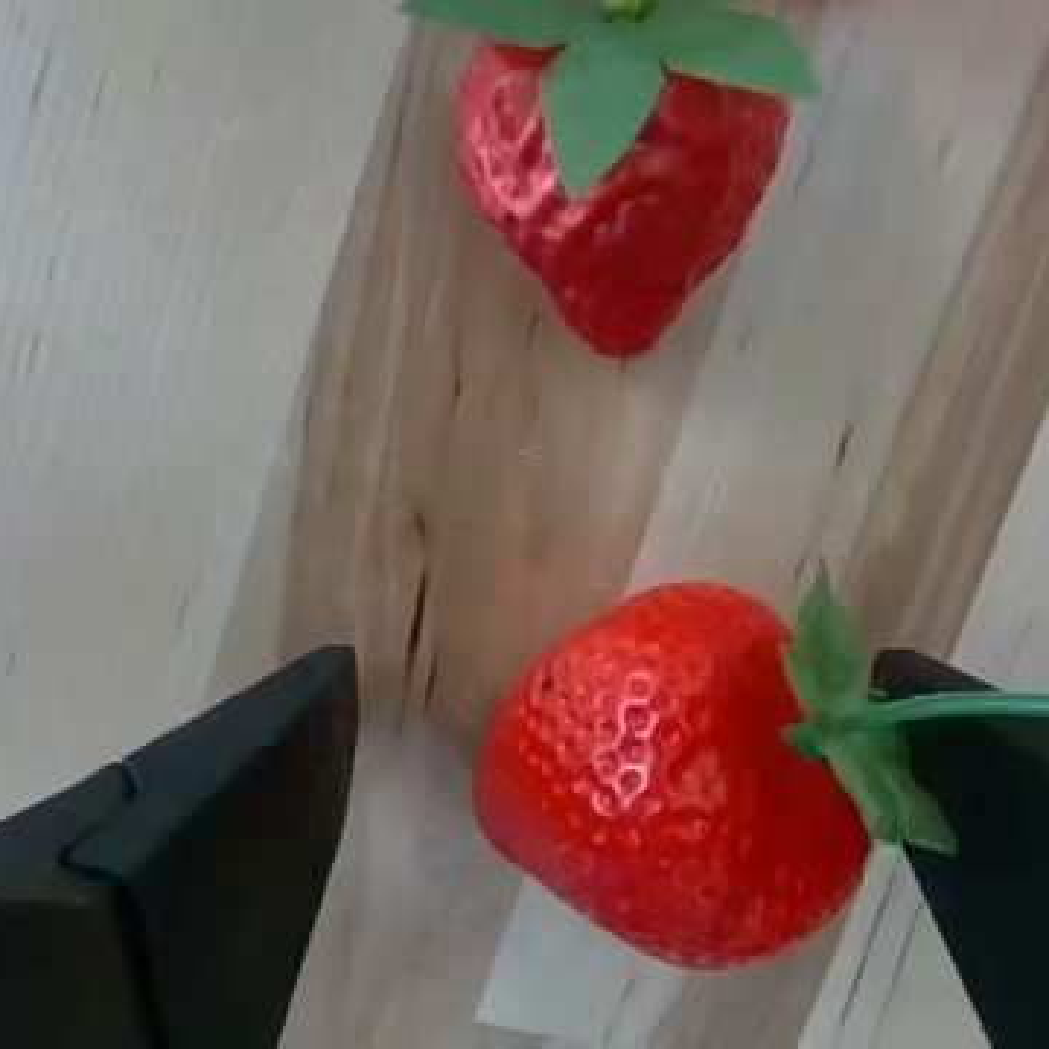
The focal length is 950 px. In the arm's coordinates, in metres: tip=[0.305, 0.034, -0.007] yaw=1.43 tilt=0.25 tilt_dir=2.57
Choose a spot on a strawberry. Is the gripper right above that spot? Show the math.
Strawberry: pixel (665, 770)
Where the gripper would land: (636, 700)
Error right in the picture ~ -0.002 m
Error up in the picture ~ 0.001 m
Picture right, in the arm's axes = (cos(yaw), sin(yaw)) = (cos(1.43), sin(1.43)) = (0.140, 0.990)
Picture up, in the arm's axes = (-sin(yaw), cos(yaw)) = (-0.990, 0.140)
Move = error right * picture right + error up * picture up = -0.002 * (0.140, 0.990) + 0.001 * (-0.990, 0.140) = (-0.001, -0.002) m
New position = tip + move = (0.305, 0.034) + (-0.001, -0.002) = (0.304, 0.032) m
Length of the move = sqrt((-0.001)**2 + (-0.002)**2) = 0.002 m
Lined up (within 0.02 m)? 0.002 < 0.02, so yes
